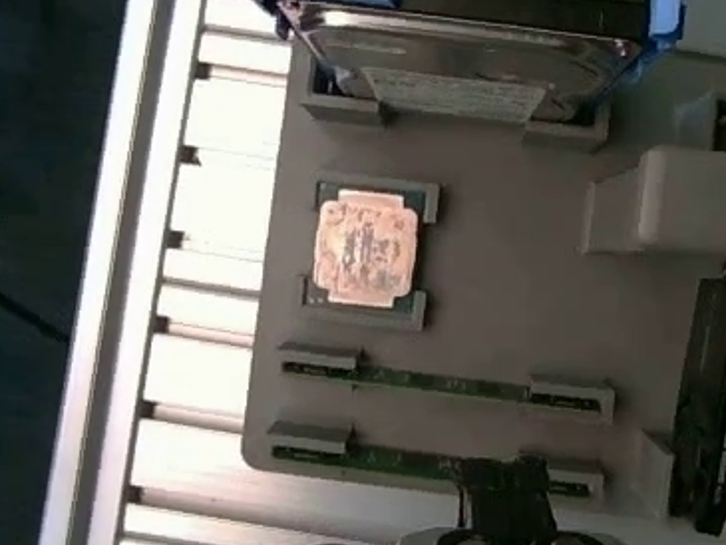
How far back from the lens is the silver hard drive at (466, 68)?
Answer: 238 mm
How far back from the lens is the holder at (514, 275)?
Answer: 347 mm
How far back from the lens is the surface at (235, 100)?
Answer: 367 mm
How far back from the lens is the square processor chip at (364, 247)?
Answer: 341 mm
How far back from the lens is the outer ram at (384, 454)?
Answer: 351 mm
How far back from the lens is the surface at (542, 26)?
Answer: 200 mm
